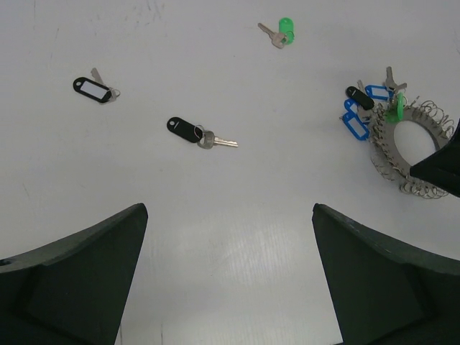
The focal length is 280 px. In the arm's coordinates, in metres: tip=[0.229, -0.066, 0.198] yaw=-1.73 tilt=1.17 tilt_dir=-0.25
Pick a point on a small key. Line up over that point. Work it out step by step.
Small key: at (280, 39)
Going straight down, the gripper lands at: (198, 236)
Error right in the picture ≈ 0.117 m
Error up in the picture ≈ 0.294 m
Picture right, in the arm's axes = (cos(yaw), sin(yaw)) = (cos(-1.73), sin(-1.73)) = (-0.159, -0.987)
Picture up, in the arm's axes = (-sin(yaw), cos(yaw)) = (0.987, -0.159)
Move = error right * picture right + error up * picture up = 0.117 * (-0.159, -0.987) + 0.294 * (0.987, -0.159) = (0.272, -0.162) m
Goal = tip + move = (0.229, -0.066) + (0.272, -0.162) = (0.501, -0.228) m
Distance to move = sqrt(0.272^2 + (-0.162)^2) = 0.317 m
Lined up before the move (within 0.02 m)? 0.317 >= 0.02, so no
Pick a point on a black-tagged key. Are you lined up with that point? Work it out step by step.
Black-tagged key: at (182, 129)
Going straight down, the gripper lands at: (198, 236)
Error right in the picture ≈ -0.023 m
Error up in the picture ≈ 0.132 m
Picture right, in the arm's axes = (cos(yaw), sin(yaw)) = (cos(-1.73), sin(-1.73)) = (-0.159, -0.987)
Picture up, in the arm's axes = (-sin(yaw), cos(yaw)) = (0.987, -0.159)
Move = error right * picture right + error up * picture up = -0.023 * (-0.159, -0.987) + 0.132 * (0.987, -0.159) = (0.134, 0.002) m
Goal = tip + move = (0.229, -0.066) + (0.134, 0.002) = (0.363, -0.064) m
Distance to move = sqrt(0.134^2 + 0.002^2) = 0.134 m
Lined up (within 0.02 m)? 0.134 >= 0.02, so no
